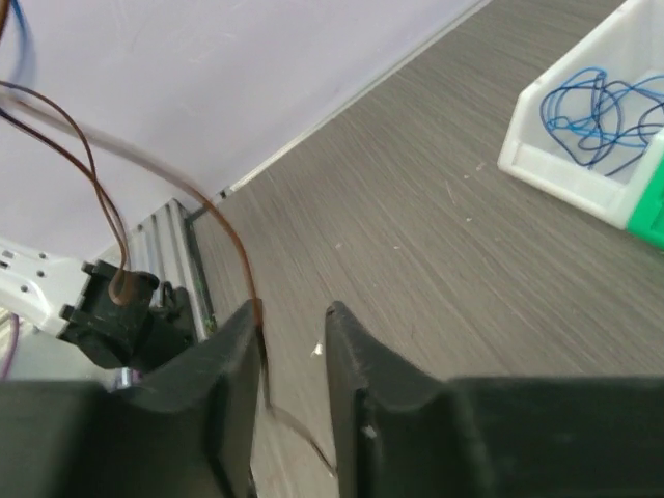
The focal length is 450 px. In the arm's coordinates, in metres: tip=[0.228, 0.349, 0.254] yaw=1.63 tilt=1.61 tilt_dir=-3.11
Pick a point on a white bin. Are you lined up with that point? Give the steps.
White bin: at (662, 36)
Where the gripper would land if lowered straight down: (466, 488)
Error right in the image: about 0.259 m
Error up in the image: about 0.305 m
Image right, in the arm's axes = (cos(yaw), sin(yaw)) = (cos(1.63), sin(1.63)) = (-0.059, 0.998)
Image up, in the arm's axes = (-sin(yaw), cos(yaw)) = (-0.998, -0.059)
Move = error right * image right + error up * image up = 0.259 * (-0.059, 0.998) + 0.305 * (-0.998, -0.059) = (-0.320, 0.240) m
New position = tip + move = (0.228, 0.349) + (-0.320, 0.240) = (-0.092, 0.589) m
Length of the move = sqrt((-0.320)^2 + 0.240^2) = 0.400 m
Lined up (within 0.02 m)? 0.400 >= 0.02, so no
